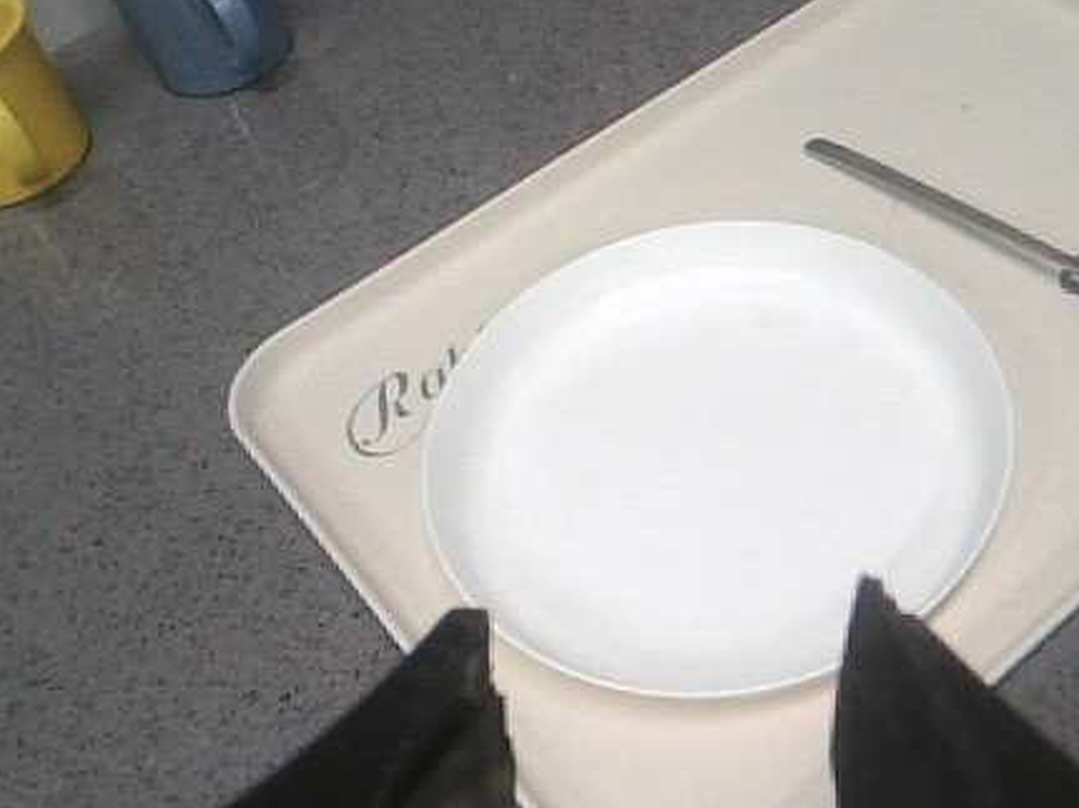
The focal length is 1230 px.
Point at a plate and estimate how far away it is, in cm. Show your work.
Location: (721, 420)
Edge pixels: (427, 459), (1009, 459)
Span in the image = 1009 - 427 = 582 px
Real span ≈ 18.2 cm
Distance from the camera = focal length · real span / span in the image = 1230 · 18.2 / 582 = 38.5 cm
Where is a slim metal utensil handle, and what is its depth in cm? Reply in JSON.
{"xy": [821, 149], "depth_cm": 48.6}
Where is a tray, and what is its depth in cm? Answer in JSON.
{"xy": [962, 61], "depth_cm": 50.9}
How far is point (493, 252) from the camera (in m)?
0.48
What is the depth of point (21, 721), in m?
0.38
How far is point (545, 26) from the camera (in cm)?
57.2
